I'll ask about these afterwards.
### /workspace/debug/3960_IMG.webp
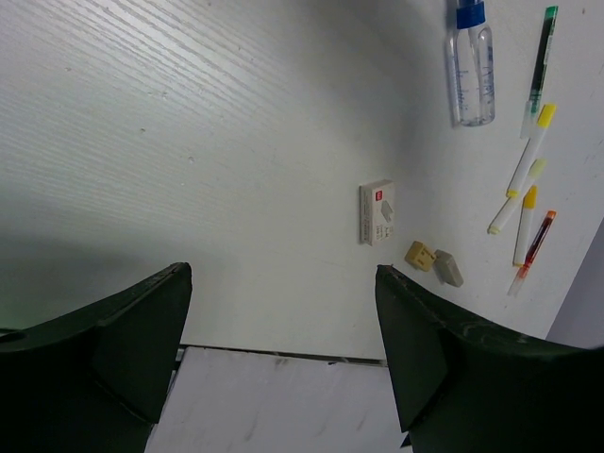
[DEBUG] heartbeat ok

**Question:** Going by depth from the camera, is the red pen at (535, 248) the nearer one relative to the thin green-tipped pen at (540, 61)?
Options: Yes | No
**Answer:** No

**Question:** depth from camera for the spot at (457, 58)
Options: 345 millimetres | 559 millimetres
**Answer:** 345 millimetres

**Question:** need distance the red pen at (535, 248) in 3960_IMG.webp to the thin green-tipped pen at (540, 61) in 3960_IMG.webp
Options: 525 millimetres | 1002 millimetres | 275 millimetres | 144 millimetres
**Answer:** 275 millimetres

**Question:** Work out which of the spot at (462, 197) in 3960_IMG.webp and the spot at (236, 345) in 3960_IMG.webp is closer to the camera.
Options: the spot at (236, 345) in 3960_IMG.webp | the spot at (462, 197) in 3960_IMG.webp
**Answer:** the spot at (236, 345) in 3960_IMG.webp

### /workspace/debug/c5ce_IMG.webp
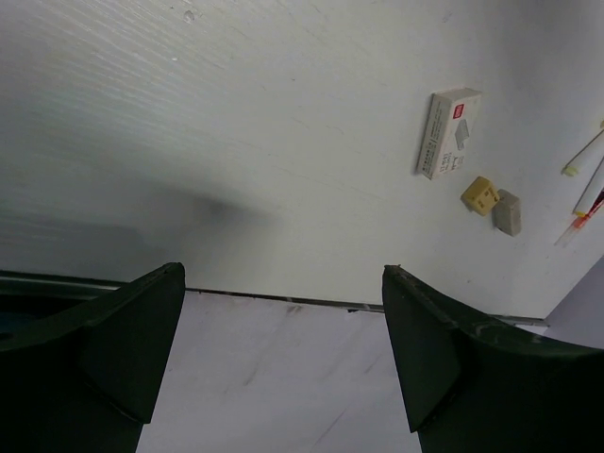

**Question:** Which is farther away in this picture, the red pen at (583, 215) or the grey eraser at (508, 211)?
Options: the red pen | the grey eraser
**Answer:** the red pen

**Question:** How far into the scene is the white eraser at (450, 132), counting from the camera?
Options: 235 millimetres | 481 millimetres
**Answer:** 235 millimetres

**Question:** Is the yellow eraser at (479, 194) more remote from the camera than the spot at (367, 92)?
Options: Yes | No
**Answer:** Yes

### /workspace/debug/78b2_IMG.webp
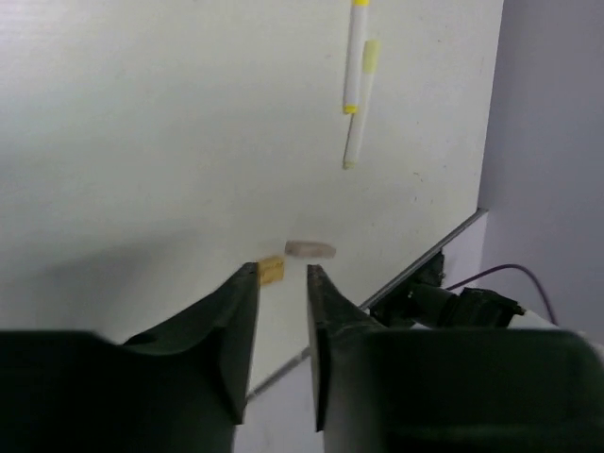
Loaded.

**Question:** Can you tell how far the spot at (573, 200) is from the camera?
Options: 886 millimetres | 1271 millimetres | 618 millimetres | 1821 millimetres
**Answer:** 618 millimetres

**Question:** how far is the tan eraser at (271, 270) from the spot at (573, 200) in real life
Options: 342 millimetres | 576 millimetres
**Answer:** 576 millimetres

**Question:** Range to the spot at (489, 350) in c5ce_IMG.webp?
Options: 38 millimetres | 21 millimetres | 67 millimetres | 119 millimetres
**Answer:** 67 millimetres

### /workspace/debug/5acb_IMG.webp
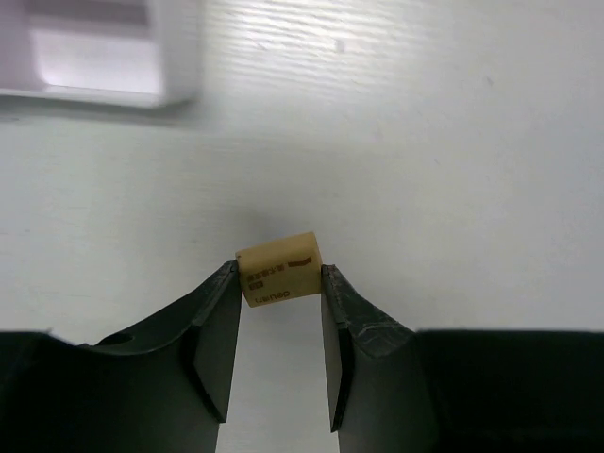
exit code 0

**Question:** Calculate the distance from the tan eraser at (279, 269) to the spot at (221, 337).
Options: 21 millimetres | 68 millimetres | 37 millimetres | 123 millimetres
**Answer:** 37 millimetres

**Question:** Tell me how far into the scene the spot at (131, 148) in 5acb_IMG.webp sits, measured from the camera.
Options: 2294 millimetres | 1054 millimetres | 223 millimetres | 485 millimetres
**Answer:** 223 millimetres

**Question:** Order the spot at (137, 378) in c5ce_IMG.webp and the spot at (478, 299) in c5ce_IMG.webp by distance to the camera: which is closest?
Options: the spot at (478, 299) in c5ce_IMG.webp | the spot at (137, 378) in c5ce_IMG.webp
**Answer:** the spot at (137, 378) in c5ce_IMG.webp

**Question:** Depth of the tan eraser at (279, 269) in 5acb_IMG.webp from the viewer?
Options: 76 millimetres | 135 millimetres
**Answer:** 135 millimetres

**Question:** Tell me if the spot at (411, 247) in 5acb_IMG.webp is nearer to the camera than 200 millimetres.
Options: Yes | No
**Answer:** No

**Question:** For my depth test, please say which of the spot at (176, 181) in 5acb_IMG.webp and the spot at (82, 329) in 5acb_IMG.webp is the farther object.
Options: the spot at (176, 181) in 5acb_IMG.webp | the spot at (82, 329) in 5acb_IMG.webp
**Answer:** the spot at (82, 329) in 5acb_IMG.webp

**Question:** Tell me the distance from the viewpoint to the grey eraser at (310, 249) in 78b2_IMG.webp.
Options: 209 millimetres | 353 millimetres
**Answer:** 353 millimetres

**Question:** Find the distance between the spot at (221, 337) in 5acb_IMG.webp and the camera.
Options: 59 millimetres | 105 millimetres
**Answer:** 105 millimetres

